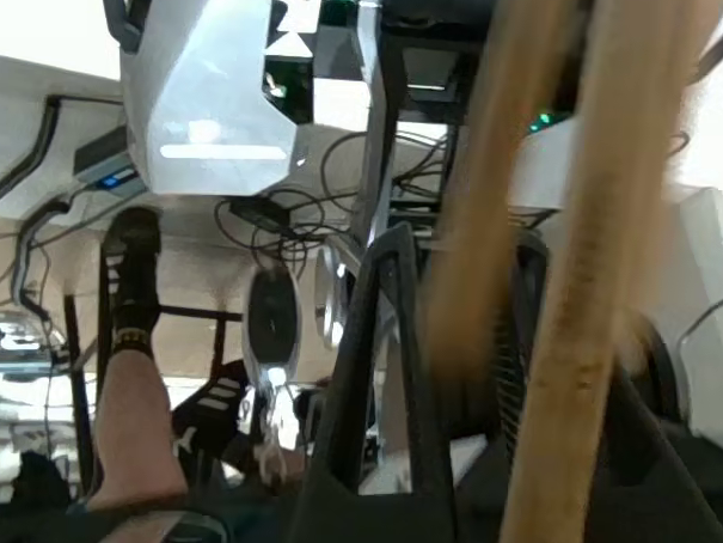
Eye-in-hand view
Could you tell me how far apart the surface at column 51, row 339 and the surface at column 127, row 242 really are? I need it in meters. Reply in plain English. Roughly 0.74 meters in a straight line.
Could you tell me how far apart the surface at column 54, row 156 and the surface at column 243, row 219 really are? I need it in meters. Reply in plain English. Roughly 0.35 meters in a straight line.
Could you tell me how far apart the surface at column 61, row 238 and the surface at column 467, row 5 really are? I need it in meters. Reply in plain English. Roughly 1.10 meters in a straight line.
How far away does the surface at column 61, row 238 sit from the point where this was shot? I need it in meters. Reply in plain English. 1.52 meters, roughly.
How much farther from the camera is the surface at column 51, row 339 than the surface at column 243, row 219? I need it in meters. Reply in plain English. Close to 0.58 meters.
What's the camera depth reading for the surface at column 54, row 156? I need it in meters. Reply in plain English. Looks like 1.25 meters.
